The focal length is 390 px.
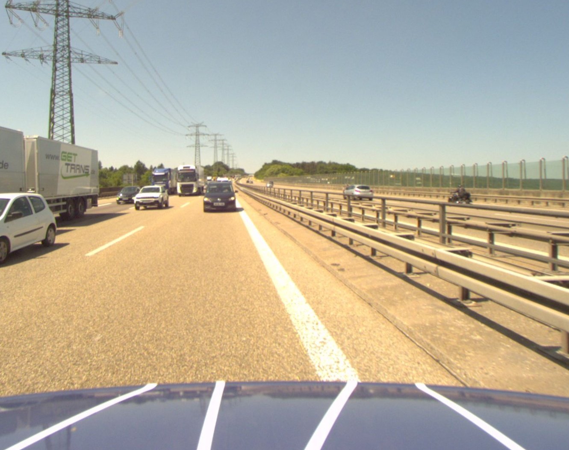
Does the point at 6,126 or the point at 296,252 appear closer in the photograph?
the point at 296,252

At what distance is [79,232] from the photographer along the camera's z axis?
1327 centimetres

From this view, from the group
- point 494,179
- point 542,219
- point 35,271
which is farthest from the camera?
point 494,179

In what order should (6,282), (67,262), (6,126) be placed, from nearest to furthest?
1. (6,282)
2. (67,262)
3. (6,126)

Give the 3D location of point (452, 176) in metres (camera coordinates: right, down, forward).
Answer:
(17.28, -5.38, 44.93)

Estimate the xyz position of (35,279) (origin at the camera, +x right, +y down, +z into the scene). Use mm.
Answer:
(-4666, 1030, 6665)

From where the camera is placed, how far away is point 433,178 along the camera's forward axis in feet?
161

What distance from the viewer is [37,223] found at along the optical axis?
8.78 m

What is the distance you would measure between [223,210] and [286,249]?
13.3 metres

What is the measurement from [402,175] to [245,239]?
1928 inches

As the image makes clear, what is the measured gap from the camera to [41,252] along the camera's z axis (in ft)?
30.7

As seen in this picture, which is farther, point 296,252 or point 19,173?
point 19,173

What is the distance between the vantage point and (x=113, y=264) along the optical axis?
7939 mm

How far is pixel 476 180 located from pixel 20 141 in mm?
39854

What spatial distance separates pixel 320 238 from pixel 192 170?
38.1m

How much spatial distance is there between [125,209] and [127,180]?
42.7 meters

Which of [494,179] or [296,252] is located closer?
[296,252]

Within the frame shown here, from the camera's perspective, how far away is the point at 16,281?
6.52 m

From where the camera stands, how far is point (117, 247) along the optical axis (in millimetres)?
10124

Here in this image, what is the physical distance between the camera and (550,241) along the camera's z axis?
7.11 m

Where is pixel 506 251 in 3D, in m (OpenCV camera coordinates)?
(5.01, 0.56, 10.24)

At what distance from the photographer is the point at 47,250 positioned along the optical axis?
9.39m

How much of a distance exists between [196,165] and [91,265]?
4103cm
